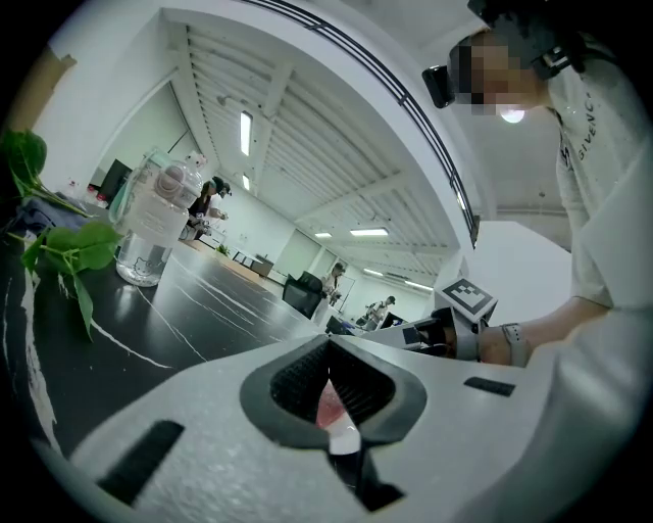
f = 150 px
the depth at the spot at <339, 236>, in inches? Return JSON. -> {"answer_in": 177.9}
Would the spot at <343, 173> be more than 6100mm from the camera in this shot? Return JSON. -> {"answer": false}
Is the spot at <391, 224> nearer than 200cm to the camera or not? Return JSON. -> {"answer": false}
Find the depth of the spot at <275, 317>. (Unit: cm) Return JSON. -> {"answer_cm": 36.7}
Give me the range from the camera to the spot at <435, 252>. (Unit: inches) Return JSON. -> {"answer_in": 114.9}
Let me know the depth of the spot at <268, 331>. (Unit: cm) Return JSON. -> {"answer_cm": 27.6}
